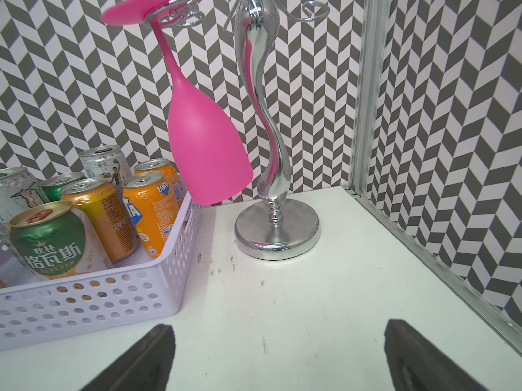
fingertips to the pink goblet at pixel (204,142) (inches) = 7.1
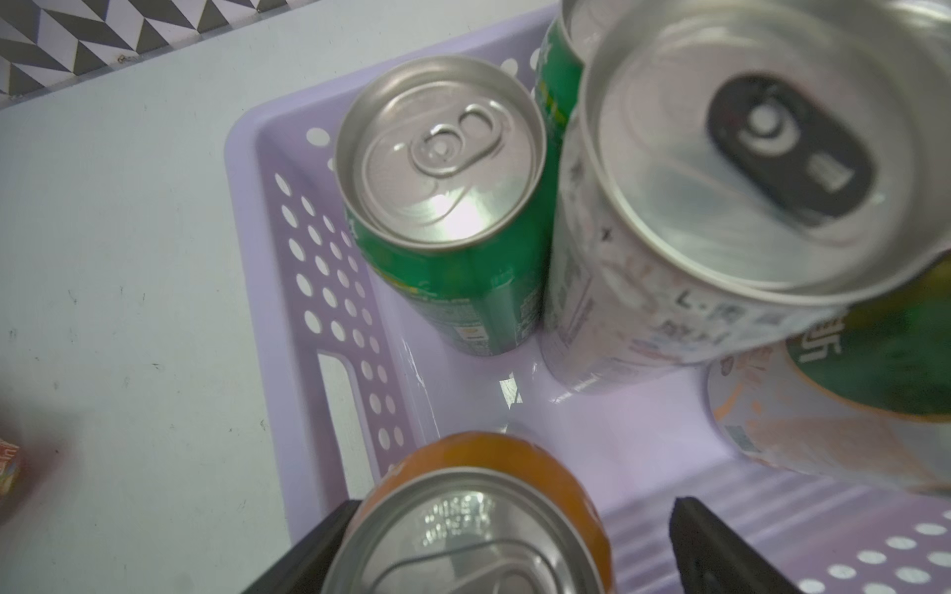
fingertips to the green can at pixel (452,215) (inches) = 3.0
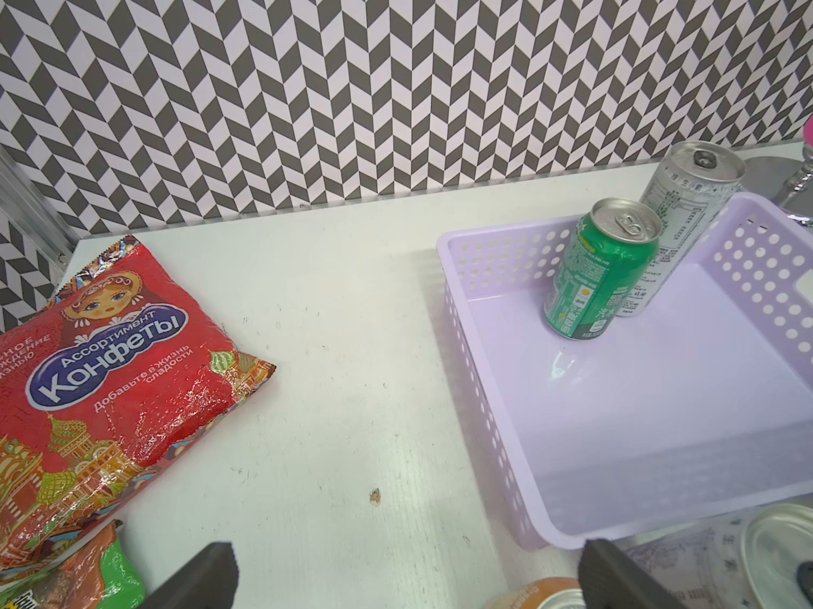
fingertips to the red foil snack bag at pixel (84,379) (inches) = 13.4
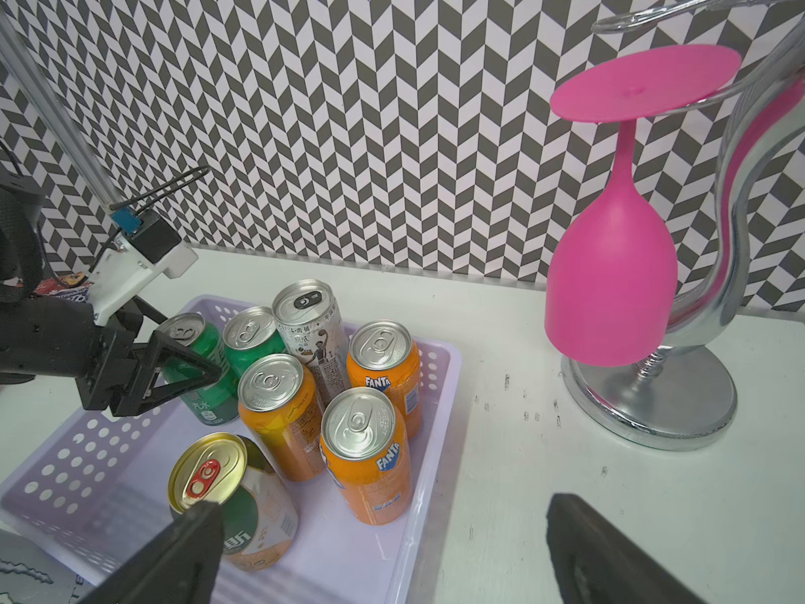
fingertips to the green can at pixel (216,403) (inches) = 12.5
